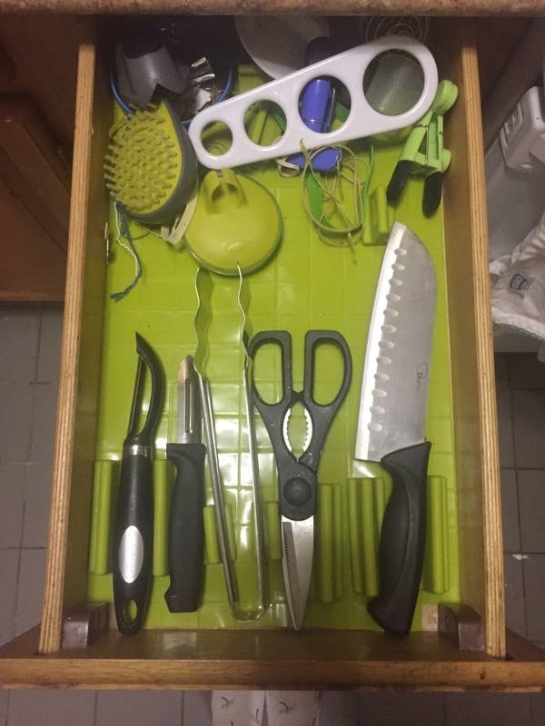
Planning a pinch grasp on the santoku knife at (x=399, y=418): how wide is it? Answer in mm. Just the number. 48
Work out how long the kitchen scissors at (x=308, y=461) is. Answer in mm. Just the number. 212
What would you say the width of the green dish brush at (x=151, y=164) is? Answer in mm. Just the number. 68
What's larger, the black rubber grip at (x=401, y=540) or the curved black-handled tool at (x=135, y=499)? curved black-handled tool
